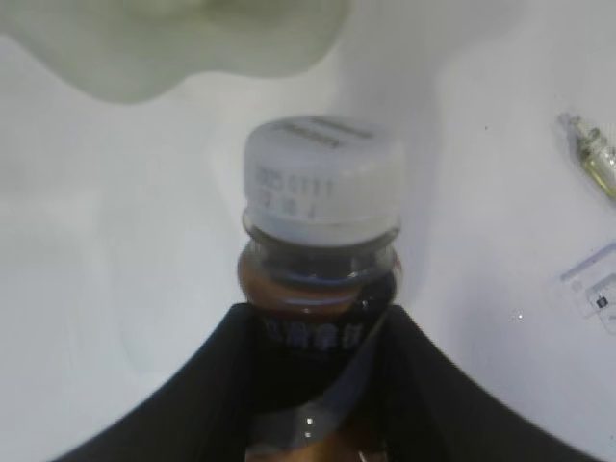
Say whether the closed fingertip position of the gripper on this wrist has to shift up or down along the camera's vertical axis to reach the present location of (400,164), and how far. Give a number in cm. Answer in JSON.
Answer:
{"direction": "up", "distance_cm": 5.7}

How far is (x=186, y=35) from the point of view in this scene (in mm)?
218

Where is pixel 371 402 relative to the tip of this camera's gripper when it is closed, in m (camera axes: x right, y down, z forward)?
(0.011, 0.008, -0.018)

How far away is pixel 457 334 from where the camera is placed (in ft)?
0.847

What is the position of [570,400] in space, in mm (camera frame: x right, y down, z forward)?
(148, 104, 269)

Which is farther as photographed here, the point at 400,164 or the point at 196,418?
the point at 400,164

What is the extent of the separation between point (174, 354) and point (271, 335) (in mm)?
184

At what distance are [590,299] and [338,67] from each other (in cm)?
18.0

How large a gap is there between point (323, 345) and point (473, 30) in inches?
7.22

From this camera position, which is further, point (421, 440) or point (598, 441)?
point (598, 441)

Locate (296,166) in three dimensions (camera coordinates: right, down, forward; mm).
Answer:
(-2, -9, 83)

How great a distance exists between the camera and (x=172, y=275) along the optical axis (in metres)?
0.248

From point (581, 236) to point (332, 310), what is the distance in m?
0.207

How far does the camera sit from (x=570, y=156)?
0.235m

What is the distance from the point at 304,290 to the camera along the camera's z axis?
0.090m

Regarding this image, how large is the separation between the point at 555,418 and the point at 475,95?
7.41 inches

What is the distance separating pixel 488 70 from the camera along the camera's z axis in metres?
0.224

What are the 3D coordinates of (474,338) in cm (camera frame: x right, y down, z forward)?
(9.1, 6.7, 25.9)

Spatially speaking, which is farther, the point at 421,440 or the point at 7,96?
the point at 7,96

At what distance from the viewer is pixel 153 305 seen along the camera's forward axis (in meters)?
0.252

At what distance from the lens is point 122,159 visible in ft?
0.763

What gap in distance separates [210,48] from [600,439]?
11.93 inches

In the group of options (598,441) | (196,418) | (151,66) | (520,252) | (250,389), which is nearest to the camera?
(196,418)

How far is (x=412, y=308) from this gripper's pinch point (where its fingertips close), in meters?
0.145

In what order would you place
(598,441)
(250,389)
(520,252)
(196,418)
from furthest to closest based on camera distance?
(598,441), (520,252), (250,389), (196,418)

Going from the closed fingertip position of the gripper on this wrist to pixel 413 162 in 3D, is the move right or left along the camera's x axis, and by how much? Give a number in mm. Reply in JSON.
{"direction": "right", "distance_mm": 50}

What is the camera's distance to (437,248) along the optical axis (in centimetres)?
24.6
